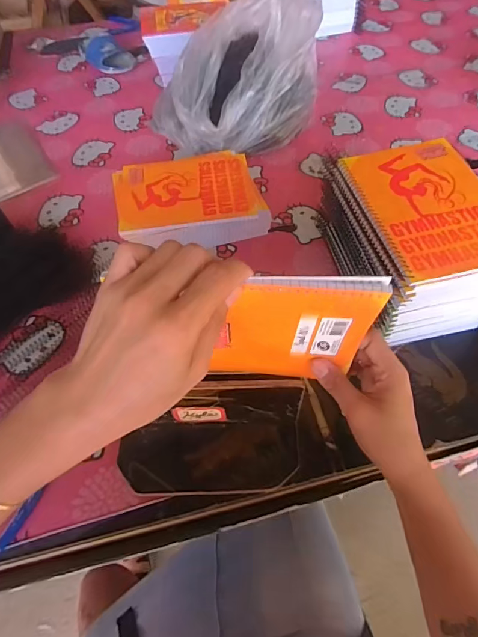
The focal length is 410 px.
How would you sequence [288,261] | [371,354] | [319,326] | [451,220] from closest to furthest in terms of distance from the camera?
[319,326] < [371,354] < [451,220] < [288,261]

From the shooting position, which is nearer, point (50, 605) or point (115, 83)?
point (115, 83)

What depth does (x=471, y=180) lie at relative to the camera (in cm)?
47.0

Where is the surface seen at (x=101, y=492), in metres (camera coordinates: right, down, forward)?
(-0.147, 0.184, 0.483)

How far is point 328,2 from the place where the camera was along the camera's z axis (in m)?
0.948

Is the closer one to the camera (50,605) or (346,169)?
(346,169)

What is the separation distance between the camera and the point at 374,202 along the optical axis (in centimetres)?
45.6

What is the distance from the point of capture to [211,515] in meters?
0.479

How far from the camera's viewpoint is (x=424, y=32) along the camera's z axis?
98.2 cm

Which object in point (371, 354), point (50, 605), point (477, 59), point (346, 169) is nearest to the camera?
point (371, 354)

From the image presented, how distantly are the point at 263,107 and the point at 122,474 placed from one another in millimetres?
597

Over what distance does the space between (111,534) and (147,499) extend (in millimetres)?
51

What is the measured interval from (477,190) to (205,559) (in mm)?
624

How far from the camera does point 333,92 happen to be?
34.05 inches

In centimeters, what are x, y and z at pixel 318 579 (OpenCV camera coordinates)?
(10.7, 33.5, 58.9)

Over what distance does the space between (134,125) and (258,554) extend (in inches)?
31.07

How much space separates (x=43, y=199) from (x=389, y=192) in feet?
1.928

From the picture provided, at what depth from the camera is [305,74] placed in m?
0.697

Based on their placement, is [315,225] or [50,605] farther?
[50,605]

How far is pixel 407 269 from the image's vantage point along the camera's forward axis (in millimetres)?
409

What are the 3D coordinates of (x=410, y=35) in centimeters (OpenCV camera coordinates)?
(45.3, -74.9, 98.0)

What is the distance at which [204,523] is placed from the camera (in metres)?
0.488

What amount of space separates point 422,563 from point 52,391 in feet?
1.119
